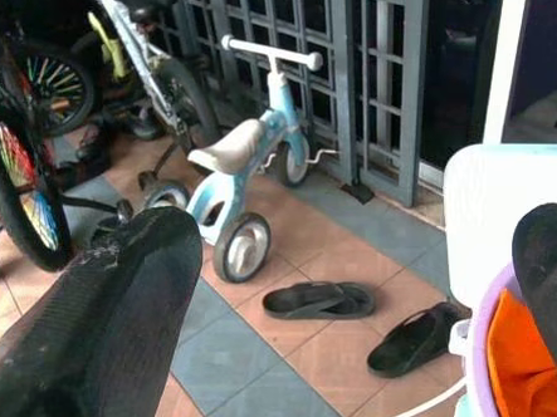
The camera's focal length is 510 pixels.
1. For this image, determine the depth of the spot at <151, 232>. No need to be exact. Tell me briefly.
The spot at <151, 232> has a depth from the camera of 3 inches.
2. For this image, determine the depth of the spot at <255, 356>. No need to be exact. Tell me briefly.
The spot at <255, 356> has a depth from the camera of 42 inches.
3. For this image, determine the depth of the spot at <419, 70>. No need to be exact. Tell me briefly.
The spot at <419, 70> has a depth from the camera of 44 inches.
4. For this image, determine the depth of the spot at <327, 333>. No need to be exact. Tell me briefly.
The spot at <327, 333> has a depth from the camera of 43 inches.
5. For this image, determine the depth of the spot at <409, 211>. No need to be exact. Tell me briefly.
The spot at <409, 211> has a depth from the camera of 53 inches.
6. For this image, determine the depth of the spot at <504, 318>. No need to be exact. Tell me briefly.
The spot at <504, 318> has a depth from the camera of 14 inches.
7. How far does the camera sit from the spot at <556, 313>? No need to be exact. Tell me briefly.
The estimated depth of the spot at <556, 313> from the camera is 3 inches.
